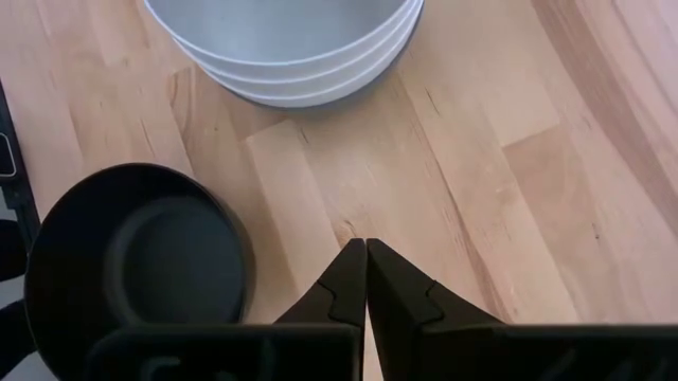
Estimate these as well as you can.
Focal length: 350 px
How far is the round white bowl at x=273, y=40 beyond where the jaws currently end, along the gripper axis (cm)? Just the number.
20.0
What's the image-vertical offset of the round white bowl at x=273, y=40 from the gripper's line in the wrist camera (cm)? Just the number. Use signs: + is up.
7.3
Is the round white bowl at x=273, y=40 sitting left or right of the fingertips?
left
